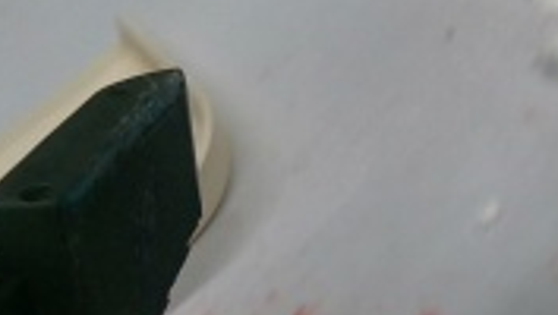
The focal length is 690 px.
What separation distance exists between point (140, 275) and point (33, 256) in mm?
17

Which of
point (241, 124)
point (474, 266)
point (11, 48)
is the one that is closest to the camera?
point (474, 266)

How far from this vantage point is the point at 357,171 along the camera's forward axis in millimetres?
193

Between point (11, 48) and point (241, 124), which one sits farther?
point (11, 48)

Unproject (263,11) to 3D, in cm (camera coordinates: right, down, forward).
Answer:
(-0.5, -5.4, 25.5)

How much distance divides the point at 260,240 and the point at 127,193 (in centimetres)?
10.3

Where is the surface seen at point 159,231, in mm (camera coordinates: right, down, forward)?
(-16, 10, 100)

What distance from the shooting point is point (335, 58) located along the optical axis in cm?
22.5

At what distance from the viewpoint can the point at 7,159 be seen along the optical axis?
9.80 inches

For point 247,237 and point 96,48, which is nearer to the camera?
point 247,237

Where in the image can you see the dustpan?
(206, 137)

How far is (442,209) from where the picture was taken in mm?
175

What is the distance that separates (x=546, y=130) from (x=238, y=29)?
12.2 centimetres

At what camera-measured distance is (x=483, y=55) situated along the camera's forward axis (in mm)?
202

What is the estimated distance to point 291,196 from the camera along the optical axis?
0.197m

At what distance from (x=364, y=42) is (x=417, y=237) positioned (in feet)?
0.260

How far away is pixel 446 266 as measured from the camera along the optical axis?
165 mm

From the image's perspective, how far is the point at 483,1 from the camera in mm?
216
